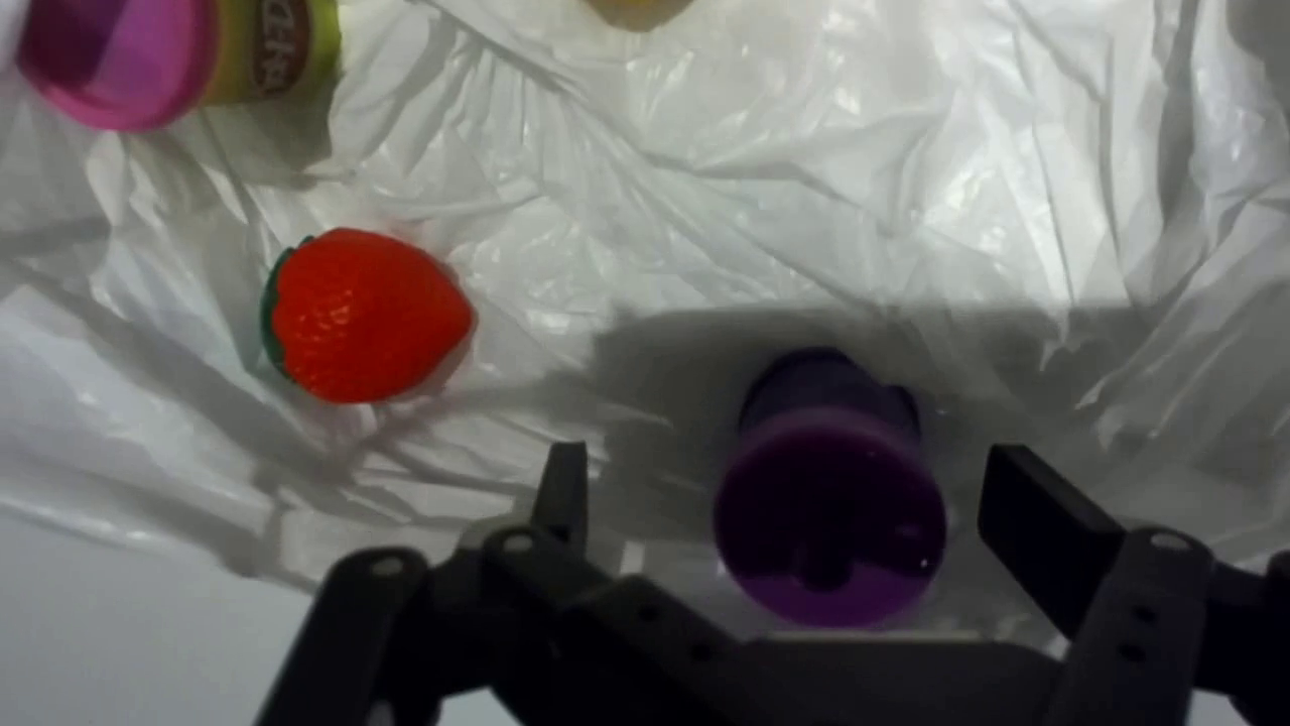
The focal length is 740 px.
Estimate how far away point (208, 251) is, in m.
0.19
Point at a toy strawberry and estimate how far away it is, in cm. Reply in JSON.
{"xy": [367, 319], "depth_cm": 17.1}
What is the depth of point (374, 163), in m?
0.19
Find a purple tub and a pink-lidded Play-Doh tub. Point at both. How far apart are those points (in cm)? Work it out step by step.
Purple tub: at (830, 513), depth ≈ 14.4 cm
Pink-lidded Play-Doh tub: at (126, 58), depth ≈ 14.8 cm
Gap across the image ≈ 16.6 cm
Depth gap = 14.8 − 14.4 = 0.4 cm
Distance = √(gap across the image² + depth gap²) = √(16.6² + 0.4²) = 16.6 cm
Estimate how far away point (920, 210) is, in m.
0.16
